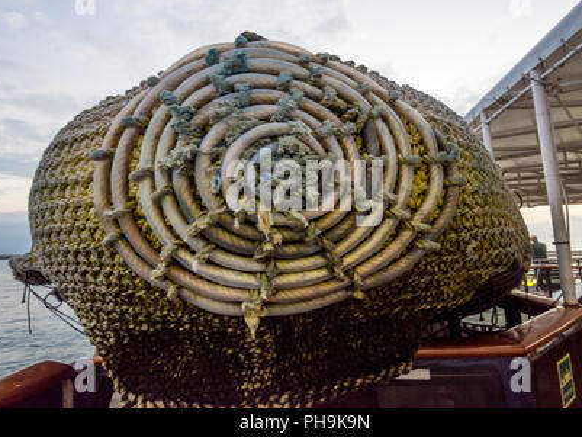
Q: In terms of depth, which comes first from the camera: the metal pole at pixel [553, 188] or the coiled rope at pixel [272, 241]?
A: Closer: the coiled rope
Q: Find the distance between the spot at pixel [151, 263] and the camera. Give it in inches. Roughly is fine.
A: 36 in from the camera.
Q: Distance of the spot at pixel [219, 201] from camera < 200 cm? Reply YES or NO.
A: YES
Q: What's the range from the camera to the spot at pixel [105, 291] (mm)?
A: Looks like 972 mm.
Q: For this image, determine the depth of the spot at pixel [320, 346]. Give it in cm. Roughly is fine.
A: I'd estimate 104 cm.
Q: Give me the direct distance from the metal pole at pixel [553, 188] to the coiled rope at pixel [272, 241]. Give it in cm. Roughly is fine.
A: Looks like 320 cm.
